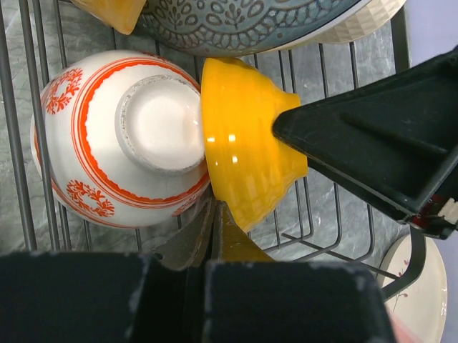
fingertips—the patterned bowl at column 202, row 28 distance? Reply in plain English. Distance from the claw tips to the patterned bowl at column 202, row 28 is estimated at 9.4 cm.
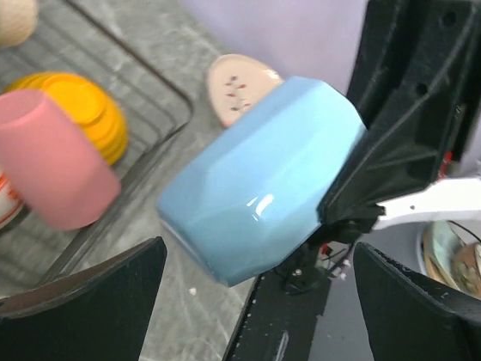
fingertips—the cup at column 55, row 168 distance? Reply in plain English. Distance from the claw tips to the cup at column 55, row 168 is estimated at 20.9 cm.
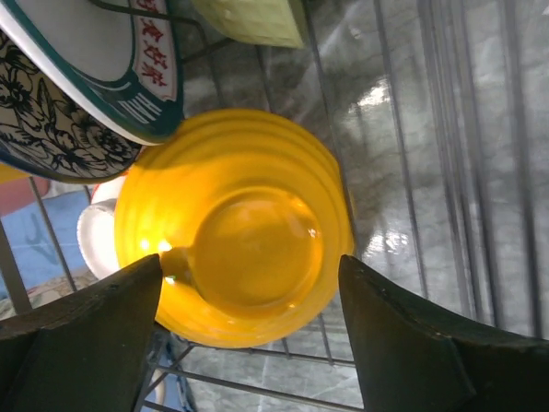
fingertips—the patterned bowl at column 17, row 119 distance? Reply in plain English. Distance from the claw tips to the patterned bowl at column 17, row 119 is estimated at 9.6 cm.
